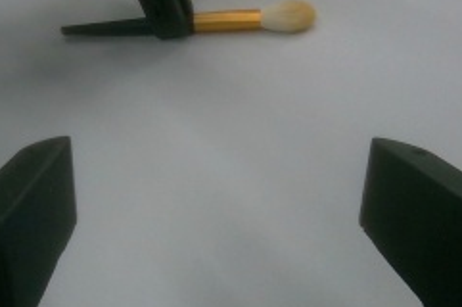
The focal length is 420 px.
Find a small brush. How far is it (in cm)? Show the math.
Pixel: (288, 18)
Edge pixels: (194, 16), (315, 16)
Size in pixels = 315 - 194 = 121 px
Real size ≈ 8.1 cm
Depth = focal length · real size / size in pixels = 420 · 8.1 / 121 = 28.1 cm
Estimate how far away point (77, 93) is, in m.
0.271
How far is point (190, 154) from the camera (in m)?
0.224
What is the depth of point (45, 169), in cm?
8.3
